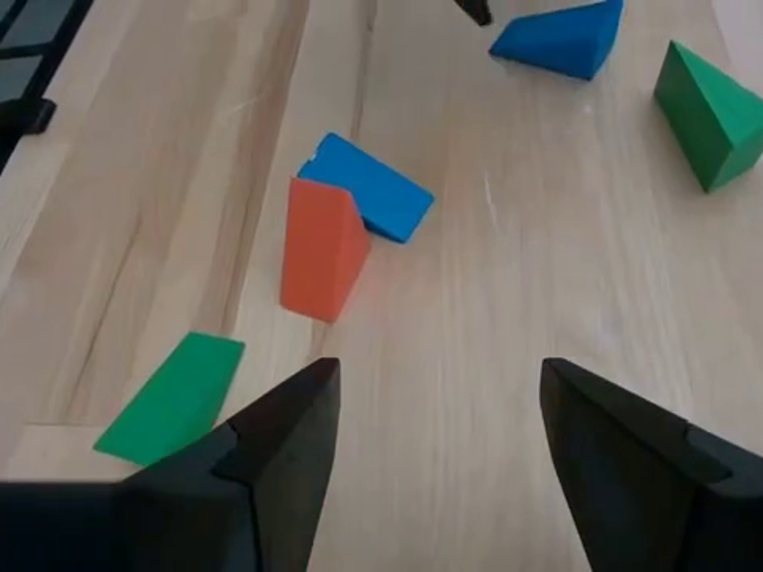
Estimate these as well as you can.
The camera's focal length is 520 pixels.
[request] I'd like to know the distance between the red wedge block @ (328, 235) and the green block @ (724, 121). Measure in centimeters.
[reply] 16.3
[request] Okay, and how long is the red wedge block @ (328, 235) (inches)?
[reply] 2.2
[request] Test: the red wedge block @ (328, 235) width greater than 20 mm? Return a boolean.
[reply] True
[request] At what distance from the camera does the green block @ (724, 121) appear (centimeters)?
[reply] 20.1
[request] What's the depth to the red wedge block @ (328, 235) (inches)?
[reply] 8.4
